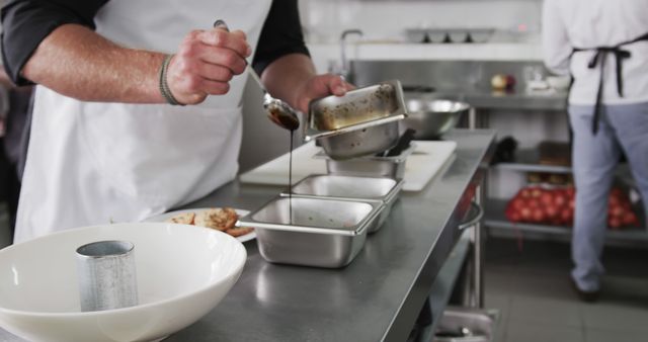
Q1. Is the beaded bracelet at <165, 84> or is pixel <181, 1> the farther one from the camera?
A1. Pixel <181, 1>.

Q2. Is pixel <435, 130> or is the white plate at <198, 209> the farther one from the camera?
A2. Pixel <435, 130>.

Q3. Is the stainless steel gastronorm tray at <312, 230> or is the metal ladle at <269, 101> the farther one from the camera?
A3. The metal ladle.

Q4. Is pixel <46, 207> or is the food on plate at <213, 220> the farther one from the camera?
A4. Pixel <46, 207>.

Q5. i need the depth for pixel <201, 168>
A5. About 1.73 meters.

